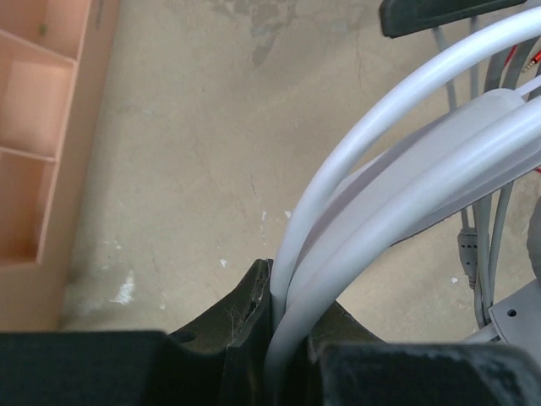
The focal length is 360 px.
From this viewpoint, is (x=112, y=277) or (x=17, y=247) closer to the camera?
(x=17, y=247)

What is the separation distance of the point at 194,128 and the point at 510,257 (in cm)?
31.9

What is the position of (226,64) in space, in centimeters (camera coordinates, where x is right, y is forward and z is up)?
(-3.9, 34.2, 12.8)

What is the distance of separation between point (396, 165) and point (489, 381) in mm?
63

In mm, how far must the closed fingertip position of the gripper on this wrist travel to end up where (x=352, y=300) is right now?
197

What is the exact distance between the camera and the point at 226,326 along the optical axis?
0.082 m

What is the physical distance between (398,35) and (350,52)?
21.1 cm

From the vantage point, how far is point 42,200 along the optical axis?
318 mm

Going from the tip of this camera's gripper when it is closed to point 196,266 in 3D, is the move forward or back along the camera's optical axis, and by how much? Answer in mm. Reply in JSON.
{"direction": "forward", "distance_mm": 180}

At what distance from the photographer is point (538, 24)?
0.246 feet

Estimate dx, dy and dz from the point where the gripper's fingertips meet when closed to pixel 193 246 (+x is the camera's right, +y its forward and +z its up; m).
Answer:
(-0.075, 0.181, -0.012)

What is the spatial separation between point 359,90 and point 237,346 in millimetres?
315

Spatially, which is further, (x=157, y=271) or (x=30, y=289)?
(x=157, y=271)

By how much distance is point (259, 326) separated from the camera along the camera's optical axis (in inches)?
3.51

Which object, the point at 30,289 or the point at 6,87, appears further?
the point at 6,87

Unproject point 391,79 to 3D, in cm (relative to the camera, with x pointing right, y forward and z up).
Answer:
(11.6, 33.7, 11.8)

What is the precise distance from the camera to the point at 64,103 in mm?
314

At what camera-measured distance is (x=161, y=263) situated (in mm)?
329

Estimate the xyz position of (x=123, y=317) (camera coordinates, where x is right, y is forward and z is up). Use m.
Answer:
(-0.126, 0.326, -0.099)

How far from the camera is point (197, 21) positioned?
0.346 meters

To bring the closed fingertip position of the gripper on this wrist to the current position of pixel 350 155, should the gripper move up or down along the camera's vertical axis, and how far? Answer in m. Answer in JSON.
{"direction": "up", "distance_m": 0.038}

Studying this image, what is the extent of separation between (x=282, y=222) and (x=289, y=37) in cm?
17.4

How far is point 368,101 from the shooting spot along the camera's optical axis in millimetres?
336

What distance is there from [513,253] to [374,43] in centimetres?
24.0

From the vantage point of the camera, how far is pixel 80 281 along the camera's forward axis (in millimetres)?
329
